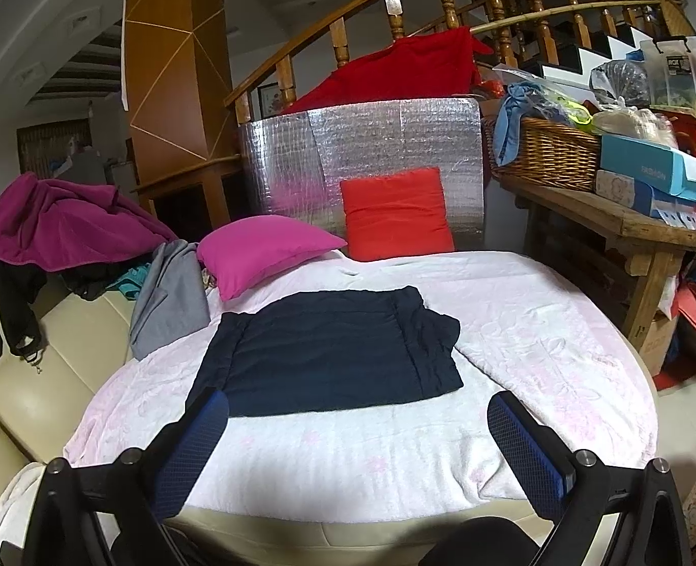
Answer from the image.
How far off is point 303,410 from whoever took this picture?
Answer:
471 mm
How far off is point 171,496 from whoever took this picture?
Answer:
61 mm
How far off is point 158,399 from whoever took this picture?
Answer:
543 mm
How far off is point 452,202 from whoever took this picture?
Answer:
1219 mm
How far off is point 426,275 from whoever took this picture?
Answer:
882 mm
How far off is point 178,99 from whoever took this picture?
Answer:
920 mm
